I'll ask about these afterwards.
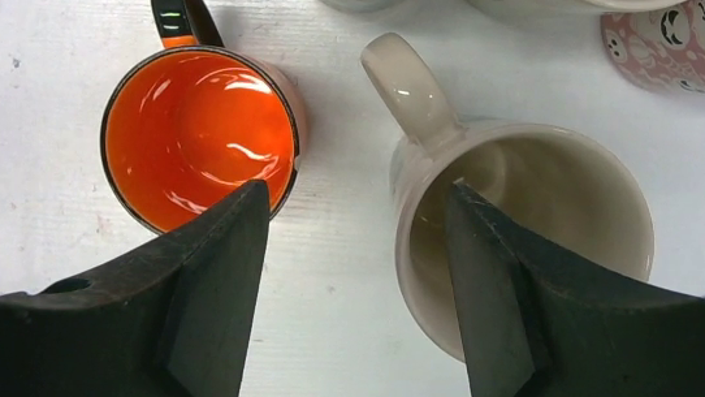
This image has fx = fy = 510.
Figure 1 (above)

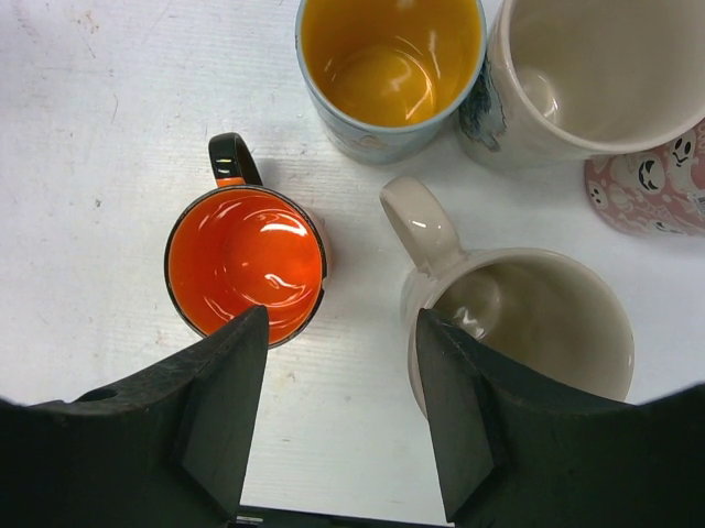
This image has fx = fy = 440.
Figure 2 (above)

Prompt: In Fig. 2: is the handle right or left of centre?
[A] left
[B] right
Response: A

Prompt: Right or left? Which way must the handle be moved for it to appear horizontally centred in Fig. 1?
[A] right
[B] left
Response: A

